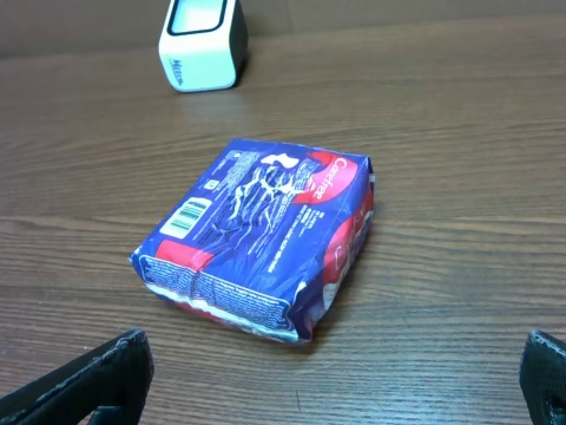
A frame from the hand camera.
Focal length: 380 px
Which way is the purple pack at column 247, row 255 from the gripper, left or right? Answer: Left.
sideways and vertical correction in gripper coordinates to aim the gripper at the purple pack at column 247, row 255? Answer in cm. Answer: Left 5.0 cm, down 4.2 cm.
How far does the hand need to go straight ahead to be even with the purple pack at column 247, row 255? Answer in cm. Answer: Approximately 11.4 cm.
